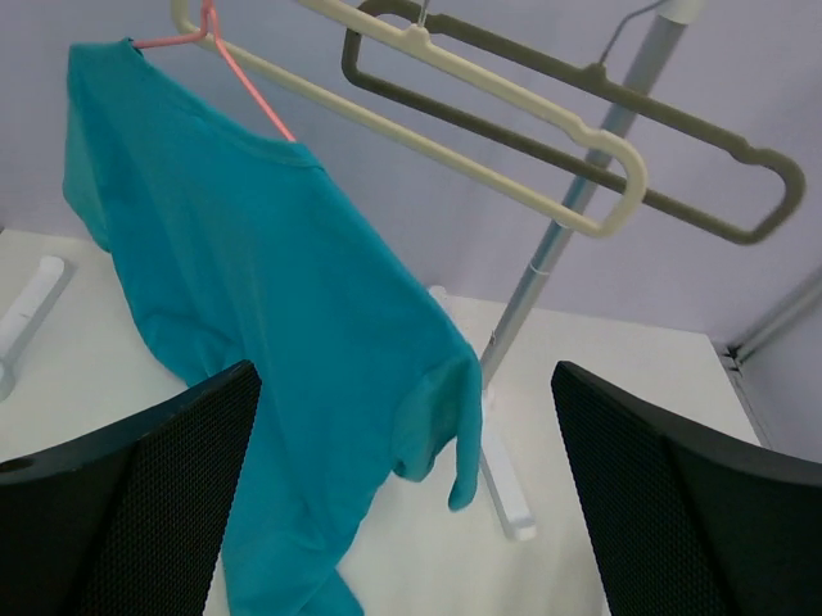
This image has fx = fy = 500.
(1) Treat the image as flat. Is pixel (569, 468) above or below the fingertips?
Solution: In the image, pixel (569, 468) is below the fingertips.
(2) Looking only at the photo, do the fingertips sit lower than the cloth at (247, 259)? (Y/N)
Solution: Y.
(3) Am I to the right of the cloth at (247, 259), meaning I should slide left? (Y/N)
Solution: Y.
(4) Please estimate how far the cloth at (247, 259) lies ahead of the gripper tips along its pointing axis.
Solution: The cloth at (247, 259): 195 mm.
